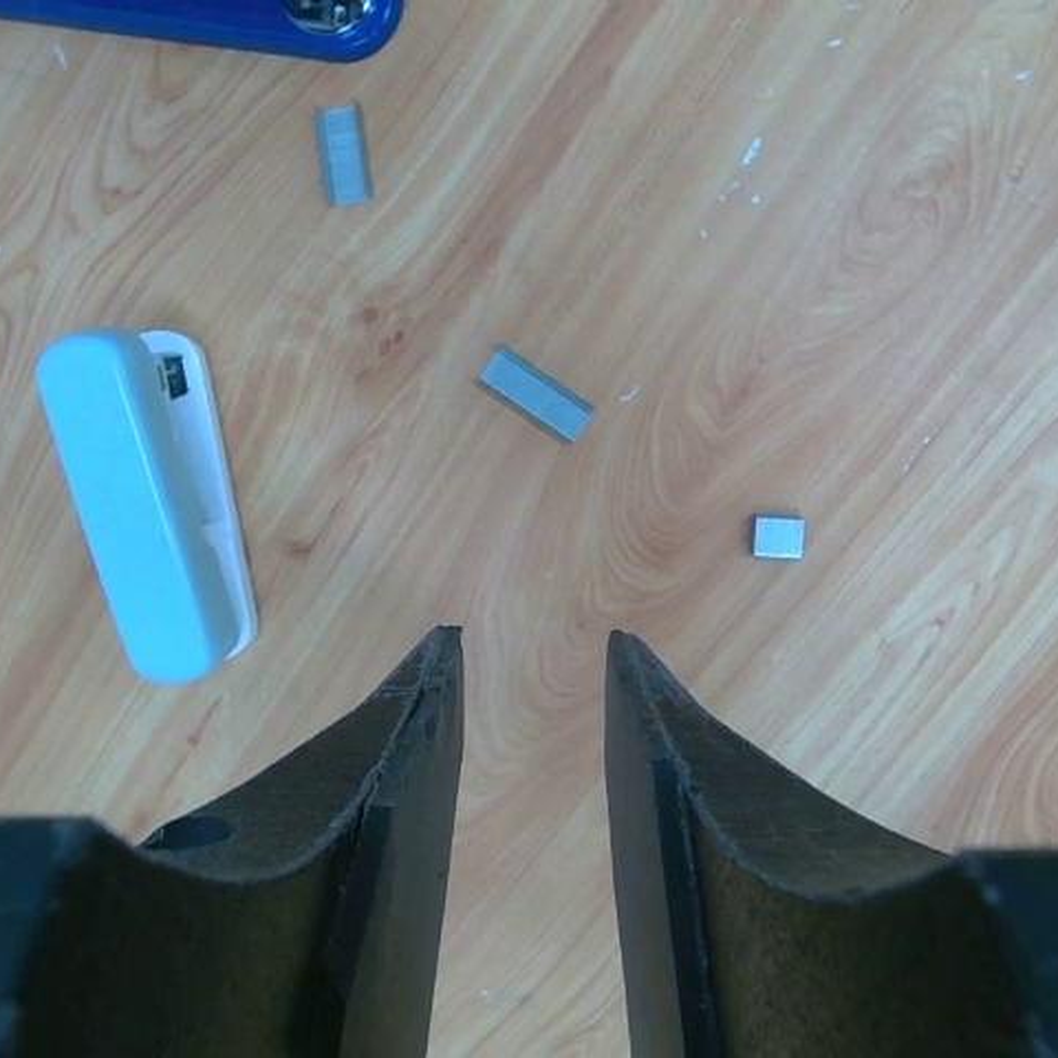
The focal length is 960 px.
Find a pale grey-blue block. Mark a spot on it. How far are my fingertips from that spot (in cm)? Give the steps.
Where the fingertips would meet: at (530, 650), depth ≈ 14.9 cm
Pale grey-blue block: at (512, 375), depth ≈ 29.2 cm
Forward = object depth − fingertip depth = 29.2 − 14.9 = 14.3 cm
Right of the fingertips ≈ -0.7 cm
Down from the fingertips ≈ -6.7 cm
Straight-line distance = √(forward² + right² + down²) = √(14.3² + (-0.7)² + (-6.7)²) = 15.8 cm
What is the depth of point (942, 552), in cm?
28.9
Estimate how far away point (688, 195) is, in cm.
28.5
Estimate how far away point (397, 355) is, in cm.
30.0
